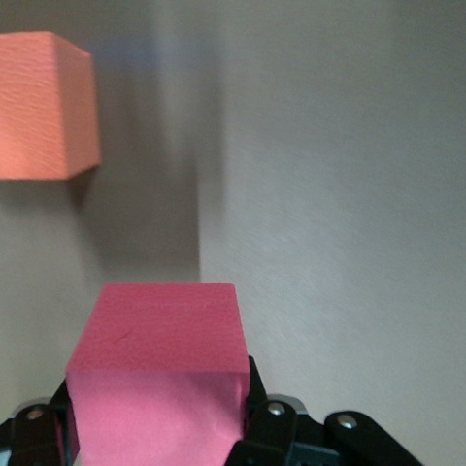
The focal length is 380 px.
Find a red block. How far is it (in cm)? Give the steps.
Pixel: (159, 363)
Edge pixels: (67, 374), (249, 374)
Apparent span = 249 - 67 = 182 px
Real span: about 5.6 cm
Distance from the camera = focal length * real span / apparent span = 380 * 5.6 / 182 = 11.7 cm
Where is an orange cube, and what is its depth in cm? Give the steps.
Pixel: (10, 112)
Edge pixels: (2, 34), (6, 178)
Apparent span = sqrt((6 - 2)^2 + (178 - 34)^2) = 144 px
Real span: about 5.8 cm
Distance from the camera = focal length * real span / apparent span = 380 * 5.8 / 144 = 15.3 cm
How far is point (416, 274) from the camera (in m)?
0.237
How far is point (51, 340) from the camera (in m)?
0.261
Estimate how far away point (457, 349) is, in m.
0.252
